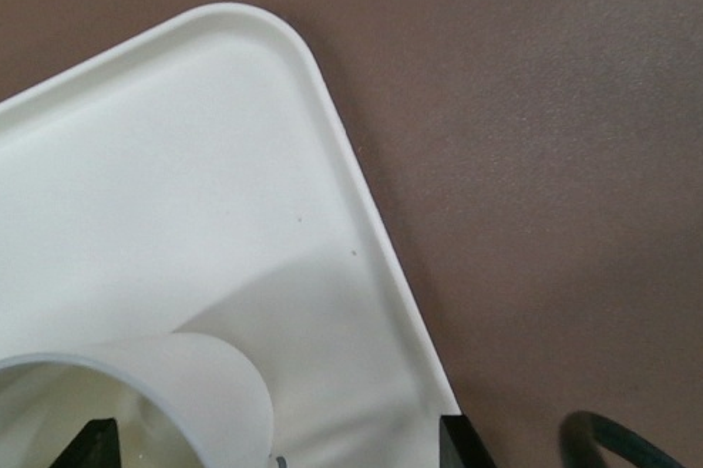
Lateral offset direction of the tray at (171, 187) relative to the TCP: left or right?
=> In the photo, the tray is found to the left of the gripper.
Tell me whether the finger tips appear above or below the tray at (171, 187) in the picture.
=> The finger tips appear below the tray at (171, 187) in the picture.
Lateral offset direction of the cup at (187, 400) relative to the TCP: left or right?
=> In the photo, the cup at (187, 400) is found to the left of the gripper.
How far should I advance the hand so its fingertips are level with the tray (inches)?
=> Along the gripper's pointing direction, the tray lies ahead of the fingertips by 1.5 in.
